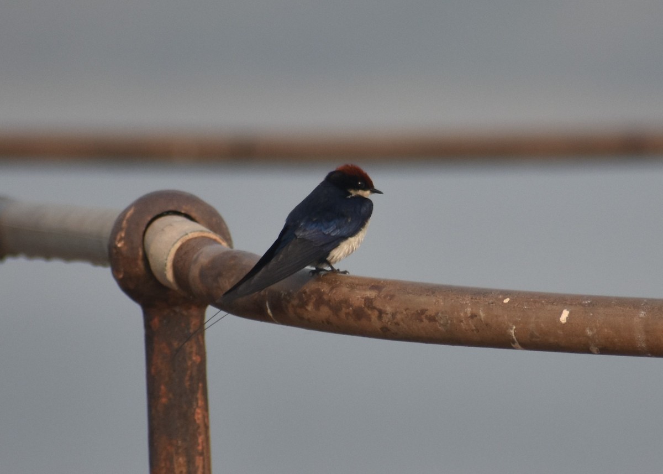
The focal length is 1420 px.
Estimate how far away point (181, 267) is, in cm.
72.2
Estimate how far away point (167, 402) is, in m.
0.741
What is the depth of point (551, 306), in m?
0.610
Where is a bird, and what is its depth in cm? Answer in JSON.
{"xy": [315, 232], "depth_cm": 86.8}
